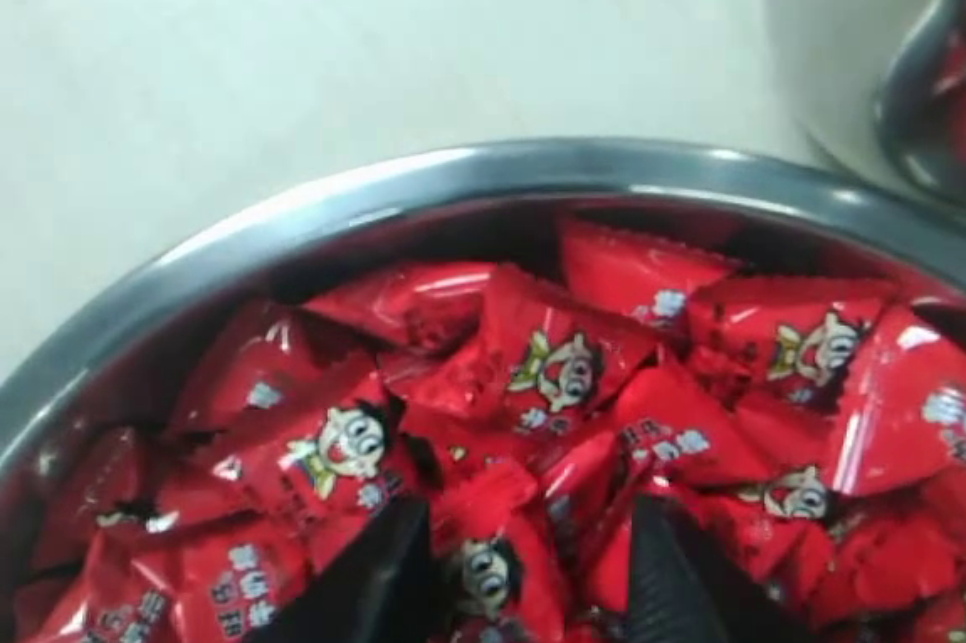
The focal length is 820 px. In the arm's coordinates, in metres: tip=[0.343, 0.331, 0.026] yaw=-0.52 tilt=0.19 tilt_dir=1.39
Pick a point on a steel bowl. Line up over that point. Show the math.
Steel bowl: pixel (254, 225)
Going straight down, the gripper lands at: (530, 552)
Gap right in the picture ~ -0.039 m
Gap up in the picture ~ 0.047 m
Picture right, in the arm's axes = (cos(yaw), sin(yaw)) = (cos(-0.52), sin(-0.52)) = (0.868, -0.497)
Picture up, in the arm's axes = (-sin(yaw), cos(yaw)) = (0.497, 0.868)
Move = gap right * picture right + gap up * picture up = -0.039 * (0.868, -0.497) + 0.047 * (0.497, 0.868) = (-0.010, 0.060) m
Goal = tip + move = (0.343, 0.331) + (-0.010, 0.060) = (0.333, 0.391) m
Length of the move = sqrt((-0.010)**2 + 0.060**2) = 0.061 m
Lined up before moving (within 0.02 m)? 0.061 >= 0.02, so no
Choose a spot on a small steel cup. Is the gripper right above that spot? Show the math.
Small steel cup: pixel (916, 93)
Going straight down, the gripper lands at: (530, 552)
Gap right in the picture ~ 0.046 m
Gap up in the picture ~ 0.064 m
Picture right, in the arm's axes = (cos(yaw), sin(yaw)) = (cos(-0.52), sin(-0.52)) = (0.868, -0.497)
Picture up, in the arm's axes = (-sin(yaw), cos(yaw)) = (0.497, 0.868)
Move = gap right * picture right + gap up * picture up = 0.046 * (0.868, -0.497) + 0.064 * (0.497, 0.868) = (0.072, 0.033) m
Goal = tip + move = (0.343, 0.331) + (0.072, 0.033) = (0.415, 0.364) m
Length of the move = sqrt(0.072**2 + 0.033**2) = 0.079 m
Lined up (within 0.02 m)? 0.079 >= 0.02, so no
